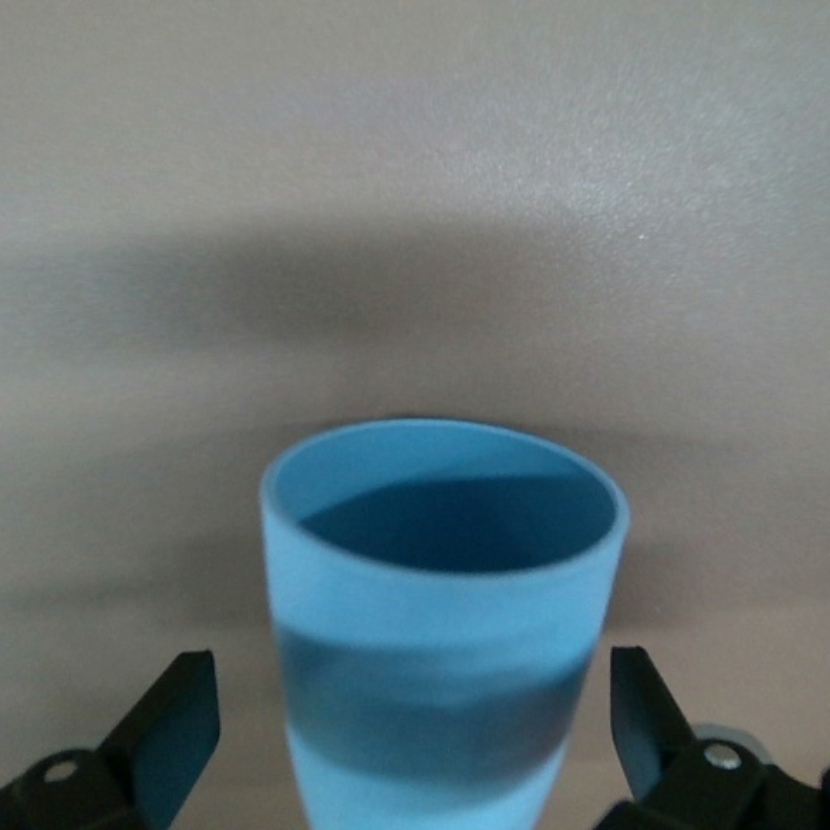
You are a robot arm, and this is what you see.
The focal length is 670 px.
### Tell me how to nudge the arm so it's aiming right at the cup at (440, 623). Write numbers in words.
right by one centimetre, then up by three centimetres

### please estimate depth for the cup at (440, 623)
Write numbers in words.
twelve centimetres

